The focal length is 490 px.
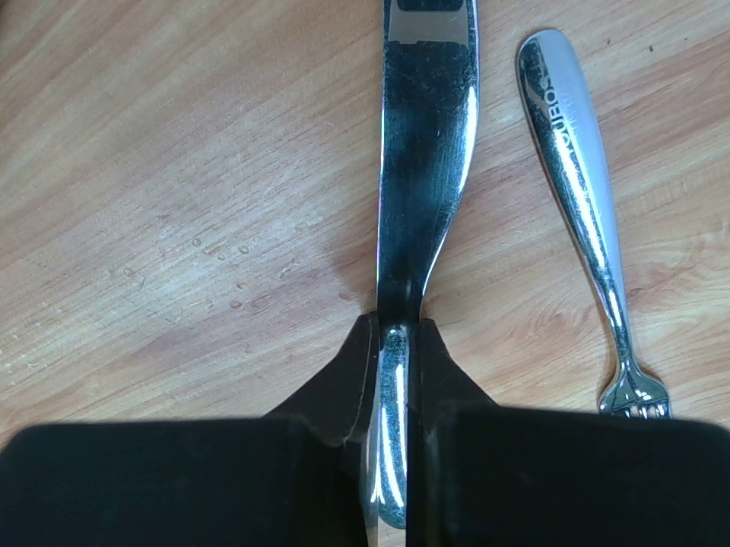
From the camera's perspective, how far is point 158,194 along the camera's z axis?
134 mm

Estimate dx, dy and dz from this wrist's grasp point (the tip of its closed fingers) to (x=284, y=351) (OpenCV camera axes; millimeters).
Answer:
(-34, 9, 11)

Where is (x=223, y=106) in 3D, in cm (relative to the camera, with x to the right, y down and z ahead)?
(-3.4, -4.0, 11.9)

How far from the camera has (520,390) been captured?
0.163 meters

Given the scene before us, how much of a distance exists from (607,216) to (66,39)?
13.6 centimetres

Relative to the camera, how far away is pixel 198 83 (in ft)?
0.384

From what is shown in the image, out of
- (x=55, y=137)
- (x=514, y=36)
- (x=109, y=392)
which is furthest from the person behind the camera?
(x=109, y=392)

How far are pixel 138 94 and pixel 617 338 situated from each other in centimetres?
14.8

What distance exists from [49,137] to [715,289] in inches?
7.32

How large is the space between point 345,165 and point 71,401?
0.449 feet

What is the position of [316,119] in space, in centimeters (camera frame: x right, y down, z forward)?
(-1.2, -3.7, 11.9)

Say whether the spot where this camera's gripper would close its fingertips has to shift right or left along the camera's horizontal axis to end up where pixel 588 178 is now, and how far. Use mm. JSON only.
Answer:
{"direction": "right", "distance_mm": 47}

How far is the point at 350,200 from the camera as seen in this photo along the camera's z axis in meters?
0.130

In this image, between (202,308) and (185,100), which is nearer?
(185,100)

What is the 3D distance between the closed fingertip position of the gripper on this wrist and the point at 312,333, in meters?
0.025

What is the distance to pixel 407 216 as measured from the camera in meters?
0.127

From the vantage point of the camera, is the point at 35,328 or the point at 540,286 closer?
the point at 540,286

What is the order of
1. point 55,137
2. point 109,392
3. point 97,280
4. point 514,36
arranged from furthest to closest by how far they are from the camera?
point 109,392 > point 97,280 > point 55,137 > point 514,36

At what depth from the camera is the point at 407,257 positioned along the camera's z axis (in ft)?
0.434

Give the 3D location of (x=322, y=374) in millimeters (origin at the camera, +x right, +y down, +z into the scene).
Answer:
(-8, 20, 99)

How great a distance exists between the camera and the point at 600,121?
11.4cm

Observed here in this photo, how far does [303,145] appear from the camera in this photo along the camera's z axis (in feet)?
0.404

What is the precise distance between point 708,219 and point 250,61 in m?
0.123

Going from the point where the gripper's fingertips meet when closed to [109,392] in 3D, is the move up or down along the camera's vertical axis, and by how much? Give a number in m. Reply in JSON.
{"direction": "down", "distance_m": 0.025}

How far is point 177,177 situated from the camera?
131mm
